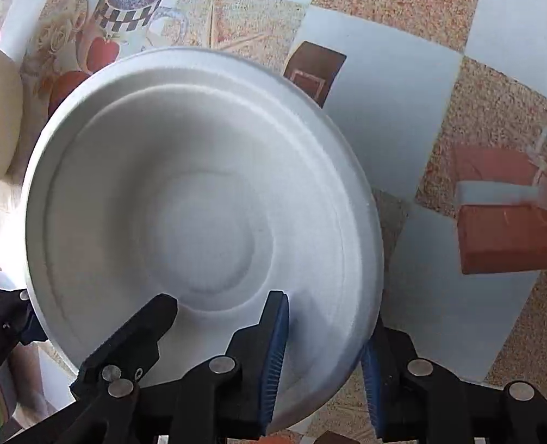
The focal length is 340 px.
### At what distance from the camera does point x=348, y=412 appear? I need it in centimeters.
15.6 cm

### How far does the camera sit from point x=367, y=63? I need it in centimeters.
13.0 cm

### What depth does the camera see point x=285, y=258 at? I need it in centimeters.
13.0 cm

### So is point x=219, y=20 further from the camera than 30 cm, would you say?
No

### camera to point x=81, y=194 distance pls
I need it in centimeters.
12.6 cm

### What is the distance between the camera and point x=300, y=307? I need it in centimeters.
11.7 cm

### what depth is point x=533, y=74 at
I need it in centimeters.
10.9 cm

